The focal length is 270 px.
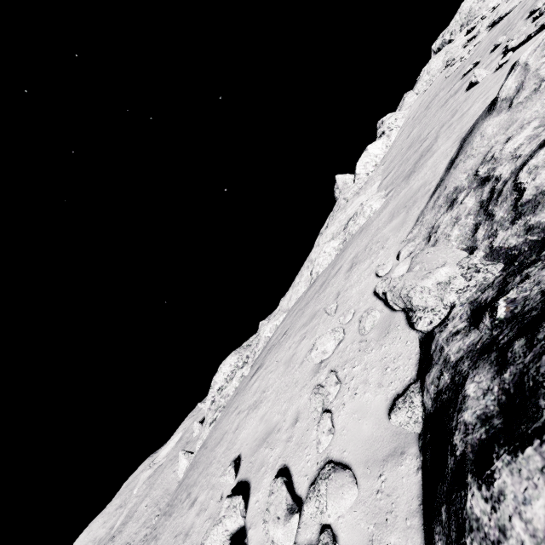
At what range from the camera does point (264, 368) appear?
11.4 metres

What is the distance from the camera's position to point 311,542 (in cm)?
408

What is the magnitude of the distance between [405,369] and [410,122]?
23137mm

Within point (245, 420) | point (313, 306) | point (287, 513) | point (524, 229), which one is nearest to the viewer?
point (524, 229)

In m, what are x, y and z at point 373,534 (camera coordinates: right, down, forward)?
(1.29, 3.34, 3.47)

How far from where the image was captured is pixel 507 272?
3.83 m

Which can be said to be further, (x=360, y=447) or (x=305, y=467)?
(x=305, y=467)

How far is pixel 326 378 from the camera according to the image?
6.18 metres

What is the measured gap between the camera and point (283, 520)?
14.3 feet

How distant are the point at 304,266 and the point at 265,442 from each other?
12.0 metres

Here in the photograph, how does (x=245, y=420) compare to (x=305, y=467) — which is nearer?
(x=305, y=467)

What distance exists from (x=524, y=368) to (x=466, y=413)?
2.41ft

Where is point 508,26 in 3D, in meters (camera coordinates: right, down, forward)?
(13.45, -13.98, 15.51)

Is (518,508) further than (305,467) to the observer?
No

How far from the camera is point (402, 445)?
393 cm

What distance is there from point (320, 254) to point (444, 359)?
1141 centimetres

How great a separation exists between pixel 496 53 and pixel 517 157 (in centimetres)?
1454

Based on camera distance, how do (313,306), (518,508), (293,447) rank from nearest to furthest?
(518,508), (293,447), (313,306)

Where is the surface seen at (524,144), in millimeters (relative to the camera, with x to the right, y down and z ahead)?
(4528, -2298, 4887)

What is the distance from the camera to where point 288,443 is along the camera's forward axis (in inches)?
239

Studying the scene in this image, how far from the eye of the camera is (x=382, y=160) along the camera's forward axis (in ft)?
72.6

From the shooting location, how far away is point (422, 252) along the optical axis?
19.6ft

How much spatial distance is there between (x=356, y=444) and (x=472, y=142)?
24.8ft
